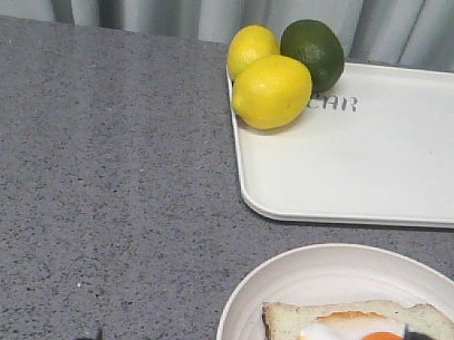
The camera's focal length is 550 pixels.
Tell me the width of the lemon at pixel <273, 88> in the real world.
1) 5.8 inches
2) 2.9 inches
Answer: 2) 2.9 inches
Q: distance between the lime at pixel <308, 41> and the tray at pixel <409, 147>?
1) 3.2 inches
2) 10.6 inches
3) 5.8 inches
4) 19.2 inches
Answer: 3) 5.8 inches
